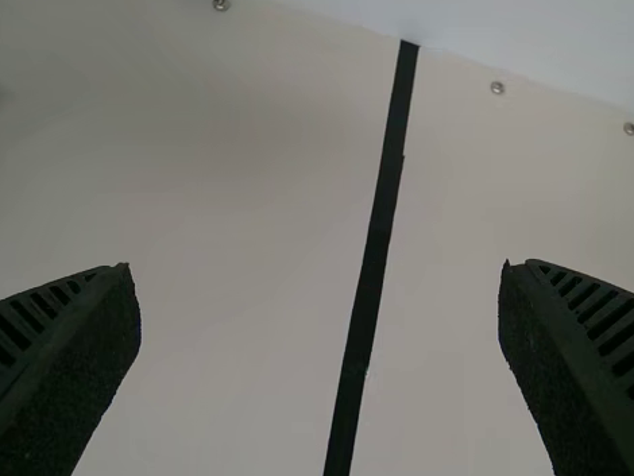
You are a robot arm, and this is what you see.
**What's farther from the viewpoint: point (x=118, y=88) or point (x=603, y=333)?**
Point (x=118, y=88)

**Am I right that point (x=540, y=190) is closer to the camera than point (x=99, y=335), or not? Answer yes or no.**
No

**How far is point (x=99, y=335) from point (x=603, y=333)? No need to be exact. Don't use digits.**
Nine centimetres

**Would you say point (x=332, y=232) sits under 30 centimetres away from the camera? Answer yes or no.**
No

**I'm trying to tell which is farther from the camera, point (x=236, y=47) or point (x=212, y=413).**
Point (x=236, y=47)

